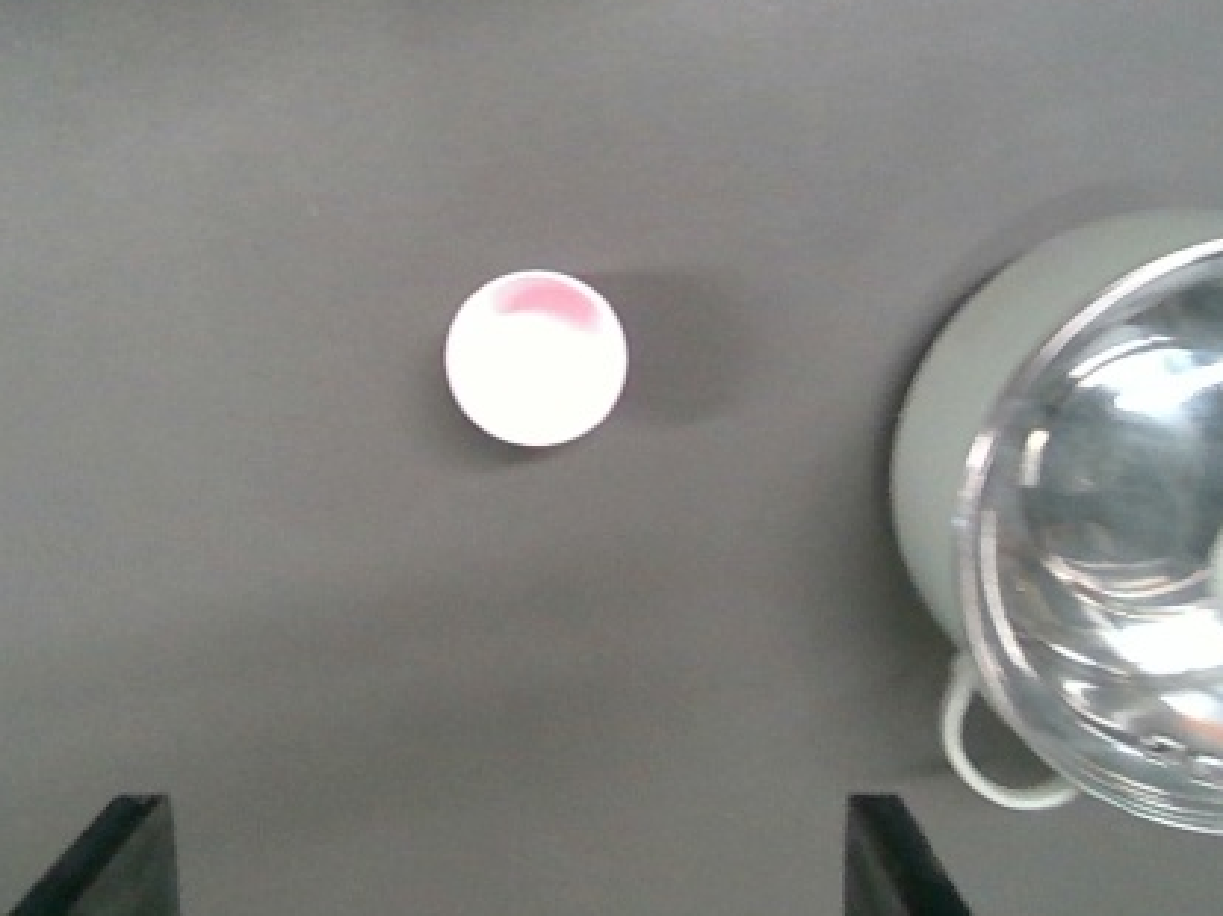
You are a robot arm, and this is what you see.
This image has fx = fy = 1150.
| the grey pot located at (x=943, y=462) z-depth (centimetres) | 48.6 |
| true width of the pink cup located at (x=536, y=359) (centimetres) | 8.6 |
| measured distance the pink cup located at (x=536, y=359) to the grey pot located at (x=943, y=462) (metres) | 0.191 |
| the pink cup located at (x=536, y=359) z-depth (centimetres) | 54.6 |
